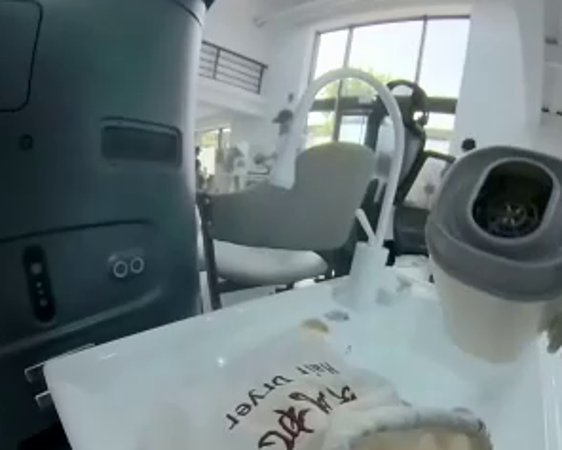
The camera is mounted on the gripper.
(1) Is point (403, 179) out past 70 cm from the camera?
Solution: yes
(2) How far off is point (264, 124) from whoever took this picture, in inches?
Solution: about 257.1 in
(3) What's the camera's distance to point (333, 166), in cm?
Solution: about 68.3 cm
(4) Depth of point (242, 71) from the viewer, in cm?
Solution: about 619.7 cm
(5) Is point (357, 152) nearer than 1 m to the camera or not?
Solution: yes
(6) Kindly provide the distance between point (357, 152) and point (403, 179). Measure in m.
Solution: about 0.832 m
